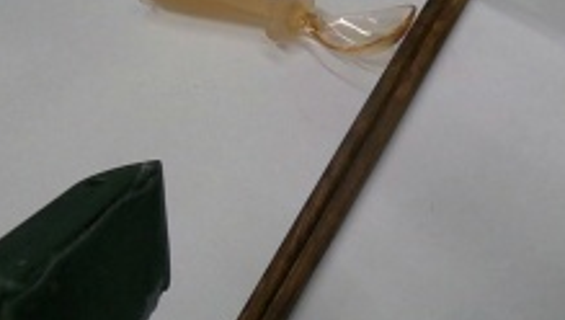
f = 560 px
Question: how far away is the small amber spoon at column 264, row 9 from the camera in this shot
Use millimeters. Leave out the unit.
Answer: 219

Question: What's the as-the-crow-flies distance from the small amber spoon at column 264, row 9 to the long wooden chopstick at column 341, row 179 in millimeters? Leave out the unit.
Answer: 86

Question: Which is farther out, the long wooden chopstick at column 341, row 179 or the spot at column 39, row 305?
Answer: long wooden chopstick at column 341, row 179

